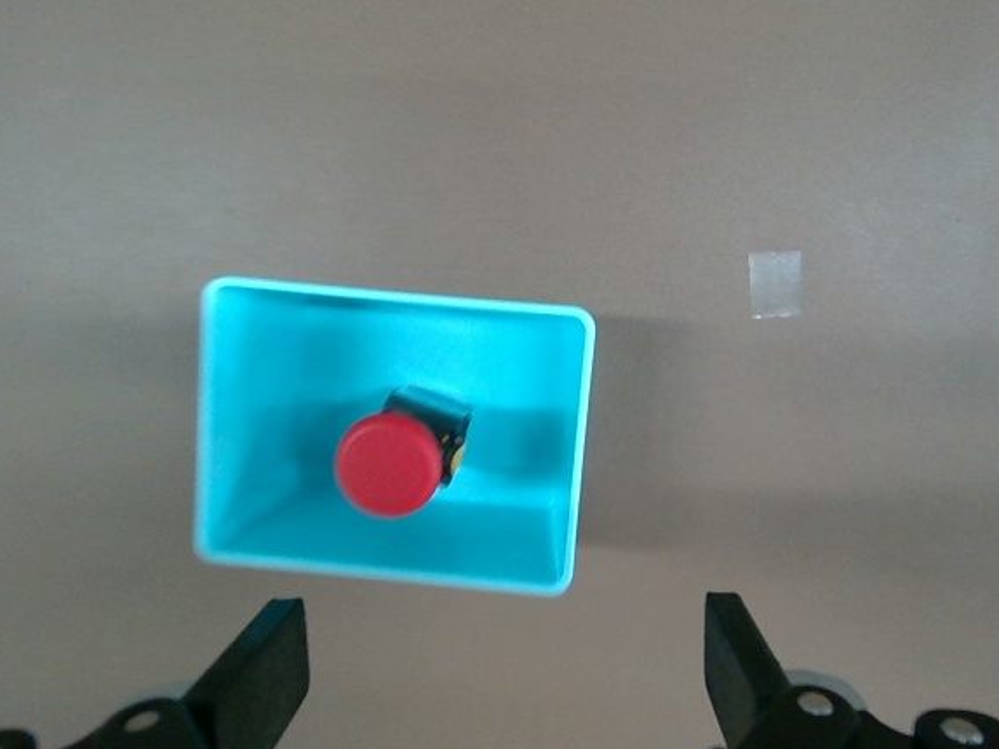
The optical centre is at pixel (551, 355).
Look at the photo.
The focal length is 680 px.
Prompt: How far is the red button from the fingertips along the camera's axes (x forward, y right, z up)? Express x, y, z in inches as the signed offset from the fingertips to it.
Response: (3.1, -1.9, 1.0)

